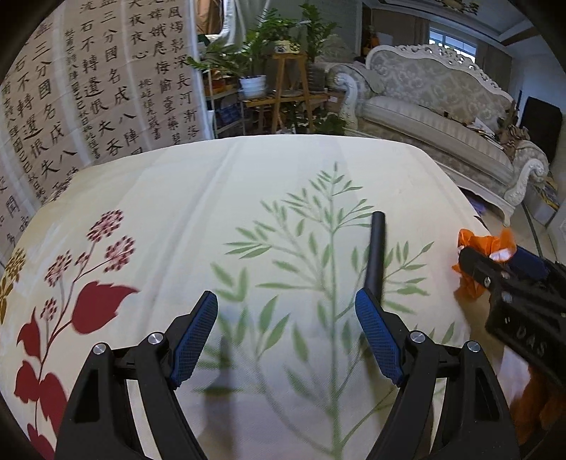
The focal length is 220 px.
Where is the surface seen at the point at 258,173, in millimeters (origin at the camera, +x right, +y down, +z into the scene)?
(-32, -72, 237)

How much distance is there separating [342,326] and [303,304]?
29mm

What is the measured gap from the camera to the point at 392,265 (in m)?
0.15

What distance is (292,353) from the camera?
11.3 cm

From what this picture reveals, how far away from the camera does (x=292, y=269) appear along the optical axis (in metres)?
0.15

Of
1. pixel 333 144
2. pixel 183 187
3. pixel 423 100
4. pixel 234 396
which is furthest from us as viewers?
pixel 423 100

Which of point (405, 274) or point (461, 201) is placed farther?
point (461, 201)

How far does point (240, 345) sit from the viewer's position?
11.6cm

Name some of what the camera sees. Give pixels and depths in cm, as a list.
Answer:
- matte black tube (375, 253): 15.1 cm

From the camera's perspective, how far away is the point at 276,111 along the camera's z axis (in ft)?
3.63

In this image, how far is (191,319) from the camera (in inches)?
3.36

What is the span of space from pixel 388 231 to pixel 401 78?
213.7cm

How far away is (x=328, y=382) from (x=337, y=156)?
0.832ft

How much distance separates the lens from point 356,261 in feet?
0.51

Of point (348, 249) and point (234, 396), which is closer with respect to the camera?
point (234, 396)

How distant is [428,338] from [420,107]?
1.80 metres

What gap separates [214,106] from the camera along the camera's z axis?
1165mm

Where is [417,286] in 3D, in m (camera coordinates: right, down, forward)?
(0.098, 0.036, 0.137)
